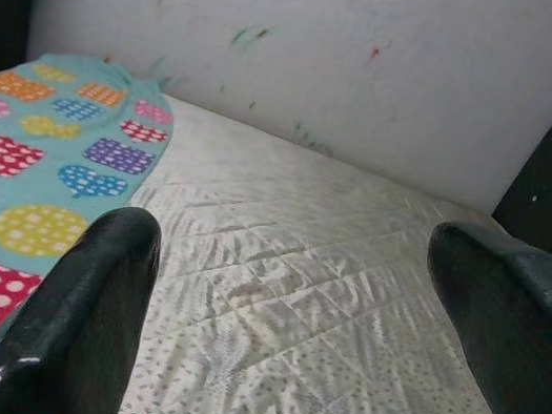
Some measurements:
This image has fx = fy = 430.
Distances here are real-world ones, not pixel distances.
distance the spot at pixel [204, 210] to the spot at pixel [404, 242]: 56 cm
range to the spot at pixel [175, 127]: 123 cm
line length the spot at pixel [205, 124] to the spot at pixel [175, 127]: 14 cm
the spot at pixel [111, 163]–the spot at pixel [269, 206] distance: 37 cm
